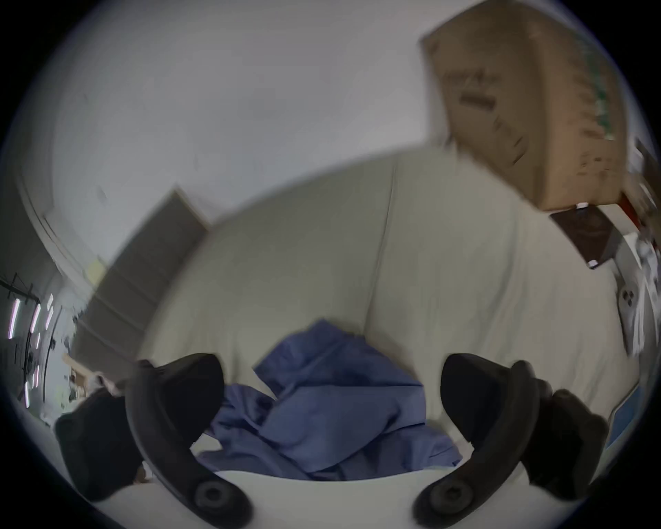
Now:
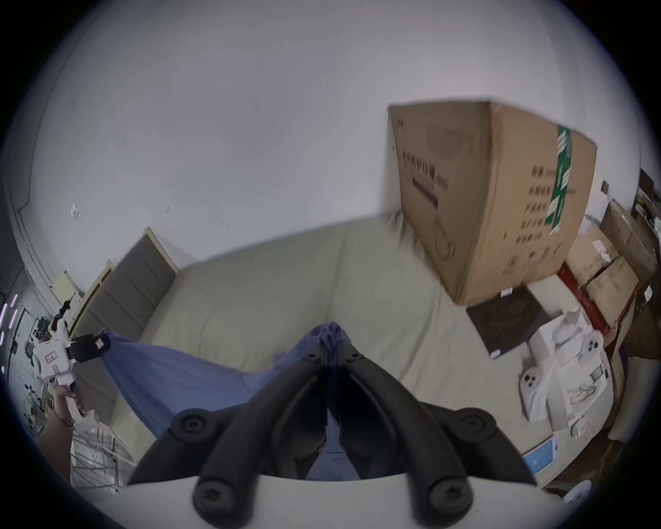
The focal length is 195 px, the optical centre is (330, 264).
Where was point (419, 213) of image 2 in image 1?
[474, 128]
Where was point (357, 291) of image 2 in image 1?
[421, 201]
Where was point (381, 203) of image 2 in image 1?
[428, 132]
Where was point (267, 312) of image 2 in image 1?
[310, 236]
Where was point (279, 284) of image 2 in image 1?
[323, 210]
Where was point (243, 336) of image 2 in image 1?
[280, 265]
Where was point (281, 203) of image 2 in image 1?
[319, 136]
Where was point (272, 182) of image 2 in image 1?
[307, 114]
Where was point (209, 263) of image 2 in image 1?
[242, 213]
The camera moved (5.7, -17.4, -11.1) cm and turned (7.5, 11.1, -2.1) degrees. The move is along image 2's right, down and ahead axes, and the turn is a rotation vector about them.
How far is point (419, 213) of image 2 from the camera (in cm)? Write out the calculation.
Same point in image 1: (474, 128)
Lens distortion: too large to triangulate
Depth: about 66.7 cm
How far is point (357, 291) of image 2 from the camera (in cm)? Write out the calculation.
Same point in image 1: (421, 201)
Lens distortion: too large to triangulate
Depth: about 60.4 cm
